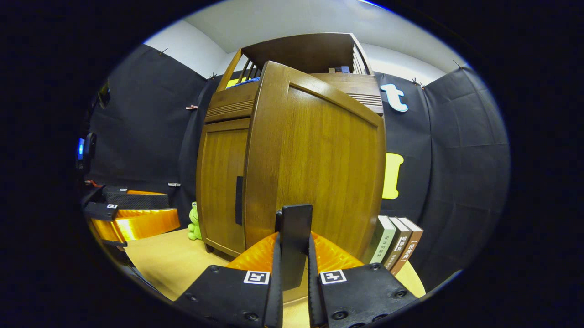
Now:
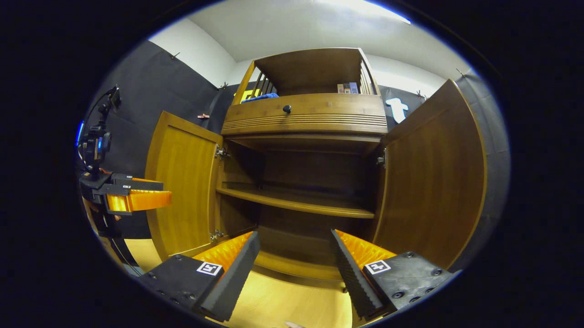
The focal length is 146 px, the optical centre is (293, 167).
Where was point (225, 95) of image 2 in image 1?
[213, 85]
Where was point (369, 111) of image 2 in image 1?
[363, 90]
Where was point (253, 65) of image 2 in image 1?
[240, 53]
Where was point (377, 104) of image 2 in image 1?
[371, 84]
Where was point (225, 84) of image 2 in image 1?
[214, 74]
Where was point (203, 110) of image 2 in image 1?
[191, 101]
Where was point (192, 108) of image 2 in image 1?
[180, 100]
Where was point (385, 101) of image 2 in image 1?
[379, 85]
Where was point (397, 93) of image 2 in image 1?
[392, 79]
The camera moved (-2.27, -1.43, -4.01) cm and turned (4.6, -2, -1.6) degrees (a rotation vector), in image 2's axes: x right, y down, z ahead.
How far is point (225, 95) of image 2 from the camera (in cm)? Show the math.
Same point in image 1: (213, 85)
Lens distortion: too large to triangulate
Estimated depth ≈ 107.7 cm
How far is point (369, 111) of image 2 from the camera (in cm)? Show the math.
Same point in image 1: (363, 90)
Lens distortion: too large to triangulate
Estimated depth ≈ 34.0 cm
